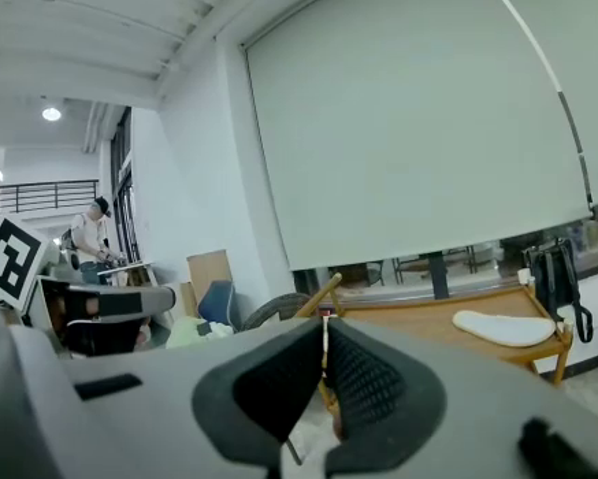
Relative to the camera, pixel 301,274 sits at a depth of 1.51 meters.
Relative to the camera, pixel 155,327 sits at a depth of 2.11 meters.
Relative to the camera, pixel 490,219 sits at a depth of 0.71 meters.
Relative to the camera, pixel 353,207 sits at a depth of 1.08 meters.
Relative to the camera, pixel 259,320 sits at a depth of 1.21 meters.
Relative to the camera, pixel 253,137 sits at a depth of 1.33 meters.
